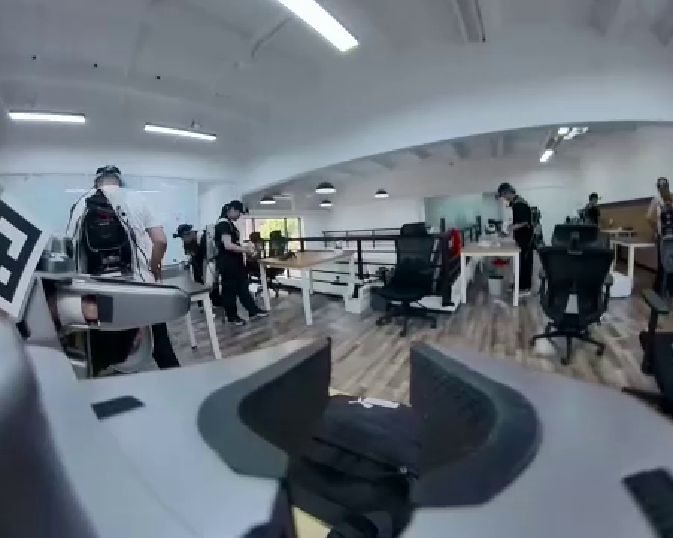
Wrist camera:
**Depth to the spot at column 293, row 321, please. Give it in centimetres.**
296.8 centimetres

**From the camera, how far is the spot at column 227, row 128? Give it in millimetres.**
4239 millimetres

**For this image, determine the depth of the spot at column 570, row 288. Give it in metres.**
1.093 metres

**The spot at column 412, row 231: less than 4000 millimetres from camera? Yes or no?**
Yes

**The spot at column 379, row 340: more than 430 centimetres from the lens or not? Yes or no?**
No

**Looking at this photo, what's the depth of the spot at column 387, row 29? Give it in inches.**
68.9 inches

